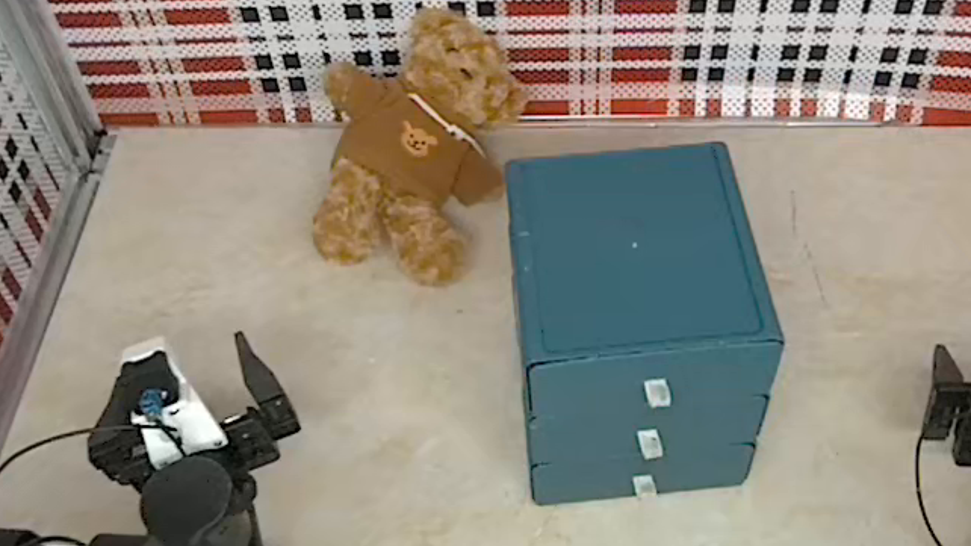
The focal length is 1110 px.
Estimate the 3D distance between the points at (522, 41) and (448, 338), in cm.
35.2
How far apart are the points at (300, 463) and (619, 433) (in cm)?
29.9
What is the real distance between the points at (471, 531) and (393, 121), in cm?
42.1
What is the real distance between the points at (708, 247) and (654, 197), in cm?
6.6
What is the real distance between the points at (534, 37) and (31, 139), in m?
0.55
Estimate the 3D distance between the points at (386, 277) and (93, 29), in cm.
42.6
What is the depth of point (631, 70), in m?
1.25
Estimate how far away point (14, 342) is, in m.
1.12
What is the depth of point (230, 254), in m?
1.14
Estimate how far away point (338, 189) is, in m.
1.08
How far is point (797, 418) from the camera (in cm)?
101.4
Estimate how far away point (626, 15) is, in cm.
119.7
